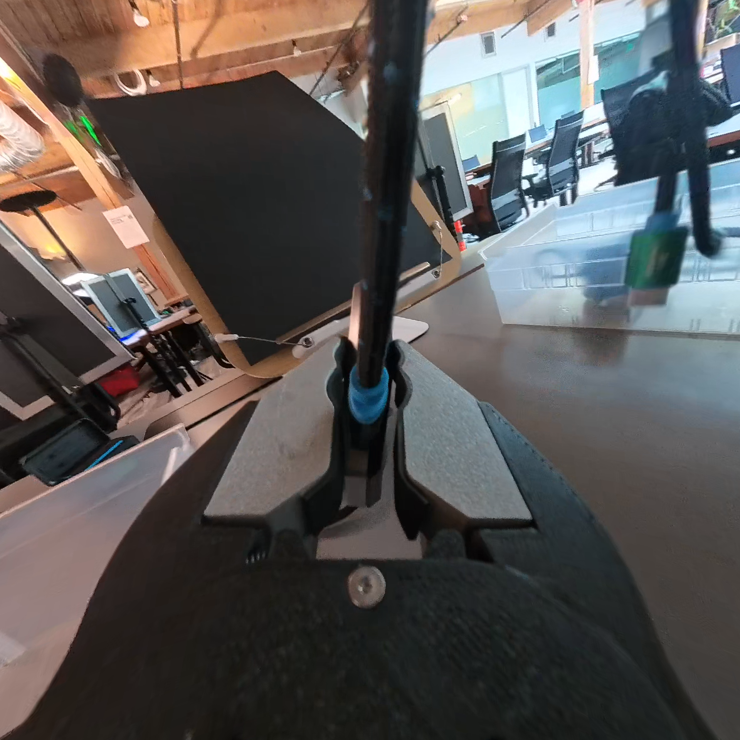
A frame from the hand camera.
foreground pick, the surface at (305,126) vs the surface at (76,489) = surface at (76,489)
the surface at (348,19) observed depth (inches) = 173
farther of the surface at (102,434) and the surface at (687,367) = surface at (102,434)
